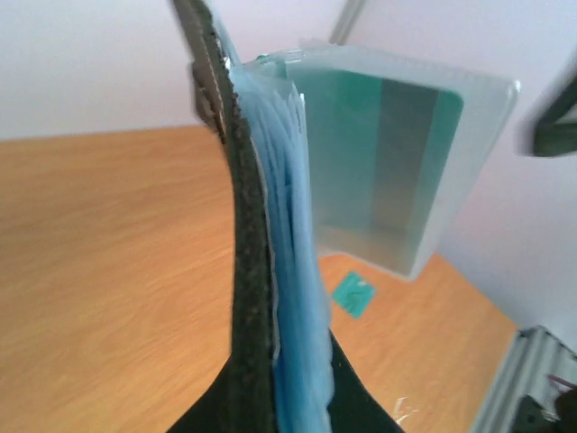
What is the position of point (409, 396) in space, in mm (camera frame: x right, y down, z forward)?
(166, 244, 469)

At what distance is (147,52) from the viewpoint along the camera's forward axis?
564mm

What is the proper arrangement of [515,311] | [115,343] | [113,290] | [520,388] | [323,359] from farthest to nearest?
[515,311]
[520,388]
[113,290]
[115,343]
[323,359]

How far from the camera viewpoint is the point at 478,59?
0.656 m

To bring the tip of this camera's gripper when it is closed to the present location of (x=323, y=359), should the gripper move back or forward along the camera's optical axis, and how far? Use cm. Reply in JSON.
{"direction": "back", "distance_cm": 2.5}

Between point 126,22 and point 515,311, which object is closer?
point 126,22

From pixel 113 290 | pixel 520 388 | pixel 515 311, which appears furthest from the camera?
pixel 515 311

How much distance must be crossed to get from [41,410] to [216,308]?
0.198 metres

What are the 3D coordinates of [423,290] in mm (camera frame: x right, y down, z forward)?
(250, 140, 639)

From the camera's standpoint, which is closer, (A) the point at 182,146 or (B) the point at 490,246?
(A) the point at 182,146

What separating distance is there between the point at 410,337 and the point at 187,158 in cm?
48.6

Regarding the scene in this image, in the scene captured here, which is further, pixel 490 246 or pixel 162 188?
pixel 490 246

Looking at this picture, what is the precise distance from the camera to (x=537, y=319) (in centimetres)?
69.9

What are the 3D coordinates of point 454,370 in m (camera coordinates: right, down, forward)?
(0.257, 0.237, 0.531)

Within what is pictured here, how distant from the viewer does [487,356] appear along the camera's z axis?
58.0cm

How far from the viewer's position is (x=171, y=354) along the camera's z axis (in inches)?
15.26

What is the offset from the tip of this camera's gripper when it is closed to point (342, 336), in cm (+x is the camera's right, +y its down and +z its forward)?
(7.9, 13.9, 40.0)

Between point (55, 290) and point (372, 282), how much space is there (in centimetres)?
45.9

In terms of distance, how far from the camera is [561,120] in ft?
0.442

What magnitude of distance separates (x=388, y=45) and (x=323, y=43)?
0.499 ft

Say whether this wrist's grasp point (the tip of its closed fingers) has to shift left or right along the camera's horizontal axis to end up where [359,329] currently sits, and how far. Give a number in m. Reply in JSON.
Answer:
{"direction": "right", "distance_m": 0.107}

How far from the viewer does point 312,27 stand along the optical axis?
763 mm

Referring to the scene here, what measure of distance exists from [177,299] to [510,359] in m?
0.568

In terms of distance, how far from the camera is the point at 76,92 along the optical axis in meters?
0.534

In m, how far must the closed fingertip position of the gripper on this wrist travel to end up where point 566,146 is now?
0.138

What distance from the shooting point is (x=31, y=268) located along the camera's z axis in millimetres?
394

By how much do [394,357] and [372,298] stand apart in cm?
9.9
